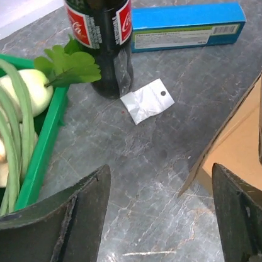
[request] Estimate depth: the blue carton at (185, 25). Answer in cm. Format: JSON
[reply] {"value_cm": 36.3}
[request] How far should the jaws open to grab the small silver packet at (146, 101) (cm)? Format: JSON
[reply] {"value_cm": 6.7}
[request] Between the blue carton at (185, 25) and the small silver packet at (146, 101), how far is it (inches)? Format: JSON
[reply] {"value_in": 4.9}
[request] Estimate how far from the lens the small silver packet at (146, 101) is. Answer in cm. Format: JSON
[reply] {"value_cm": 37.0}
